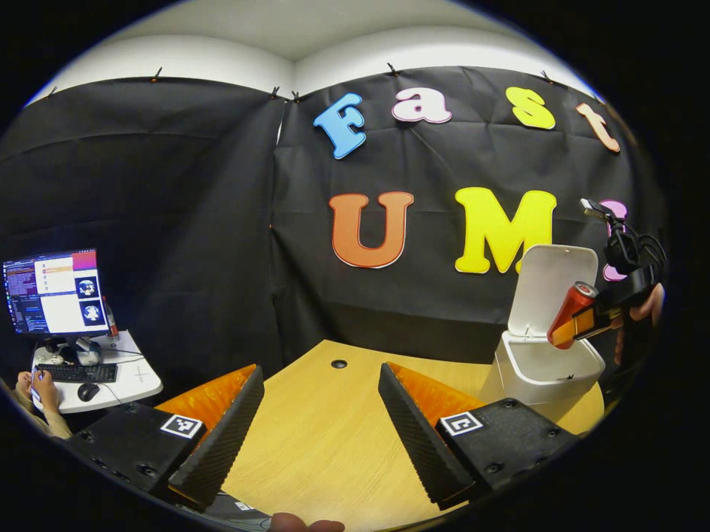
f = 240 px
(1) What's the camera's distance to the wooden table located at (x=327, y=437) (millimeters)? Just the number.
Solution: 398
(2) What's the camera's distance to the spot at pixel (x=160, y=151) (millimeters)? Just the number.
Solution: 493
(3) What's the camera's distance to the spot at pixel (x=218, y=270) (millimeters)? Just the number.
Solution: 751
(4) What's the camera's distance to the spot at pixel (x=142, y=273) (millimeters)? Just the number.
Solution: 525
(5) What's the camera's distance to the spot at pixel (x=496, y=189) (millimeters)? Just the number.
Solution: 628
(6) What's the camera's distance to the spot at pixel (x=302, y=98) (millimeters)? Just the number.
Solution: 806
